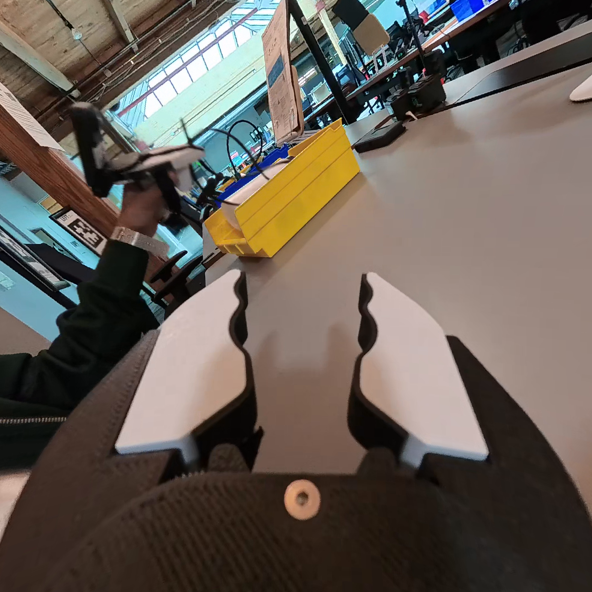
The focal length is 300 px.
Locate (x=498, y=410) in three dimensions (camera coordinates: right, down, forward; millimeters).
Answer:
(48, 27, 70)

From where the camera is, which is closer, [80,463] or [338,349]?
[80,463]

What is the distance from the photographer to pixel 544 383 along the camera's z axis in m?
0.14

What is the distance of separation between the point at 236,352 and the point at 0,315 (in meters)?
4.51

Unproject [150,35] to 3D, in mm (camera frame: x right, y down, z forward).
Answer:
(-2381, -4310, 4992)

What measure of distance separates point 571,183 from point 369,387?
0.859ft

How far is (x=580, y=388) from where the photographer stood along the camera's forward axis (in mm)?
128

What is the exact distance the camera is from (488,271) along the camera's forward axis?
0.21m

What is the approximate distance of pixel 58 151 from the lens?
1.66 meters

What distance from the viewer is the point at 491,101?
0.45 metres

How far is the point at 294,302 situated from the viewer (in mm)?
355

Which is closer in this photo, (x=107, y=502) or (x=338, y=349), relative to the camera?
(x=107, y=502)

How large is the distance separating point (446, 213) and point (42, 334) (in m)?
4.43

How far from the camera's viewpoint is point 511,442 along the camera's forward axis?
63 millimetres

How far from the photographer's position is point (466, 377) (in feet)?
0.26

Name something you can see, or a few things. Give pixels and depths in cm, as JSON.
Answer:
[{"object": "dark sleeve", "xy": [100, 320], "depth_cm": 46.6}]

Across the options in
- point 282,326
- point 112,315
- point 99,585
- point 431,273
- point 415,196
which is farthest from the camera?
point 112,315

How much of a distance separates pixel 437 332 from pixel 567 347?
0.332ft
